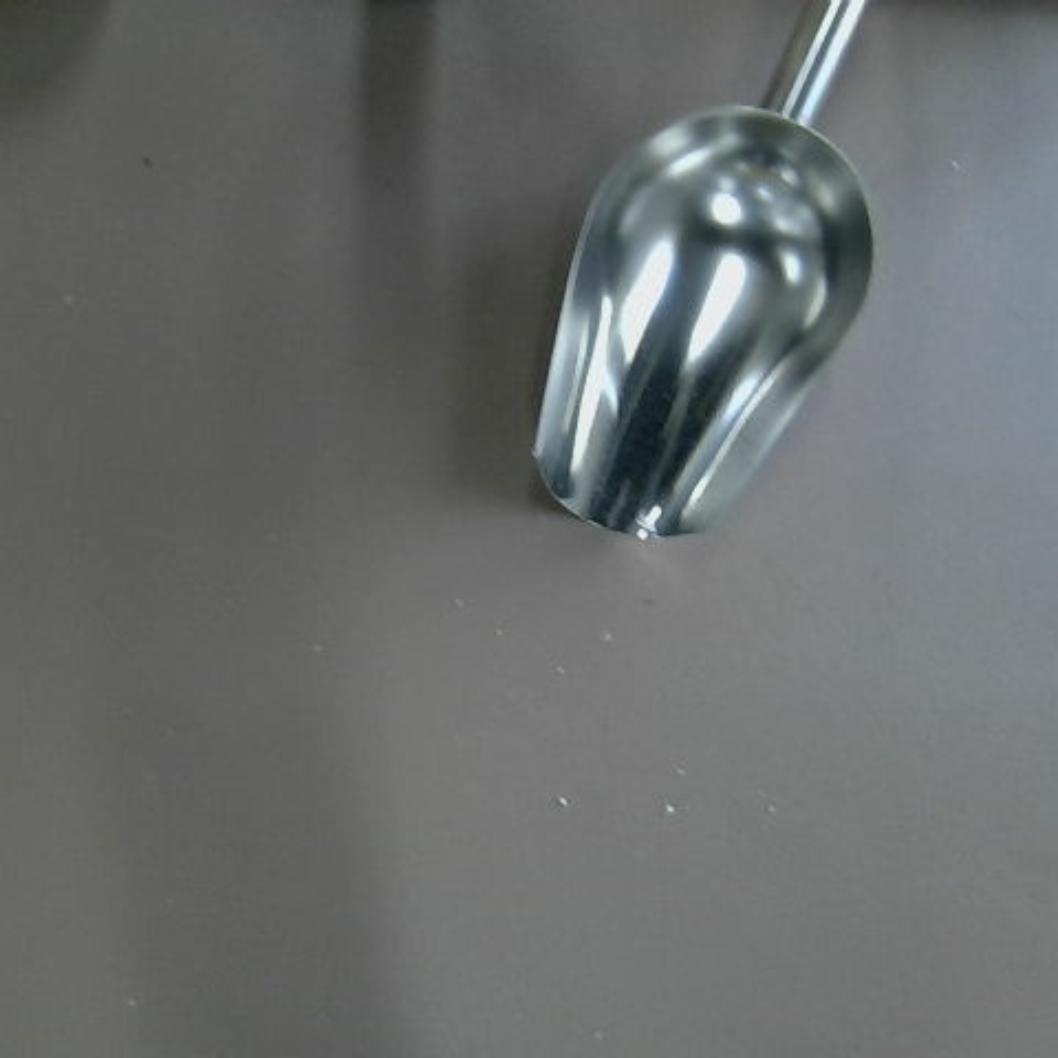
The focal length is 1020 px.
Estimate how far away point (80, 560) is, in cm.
37.1
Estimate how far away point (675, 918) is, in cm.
37.5
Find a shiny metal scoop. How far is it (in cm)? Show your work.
Location: (724, 258)
Opposite edges: (584, 226), (862, 296)
Size in pixels = sqrt((862 - 584)**2 + (296 - 226)**2) = 287 px
Physical size ~ 9.6 cm
Depth = focal length * physical size / size in pixels = 1020 * 9.6 / 287 = 34.1 cm
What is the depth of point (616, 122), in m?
0.378
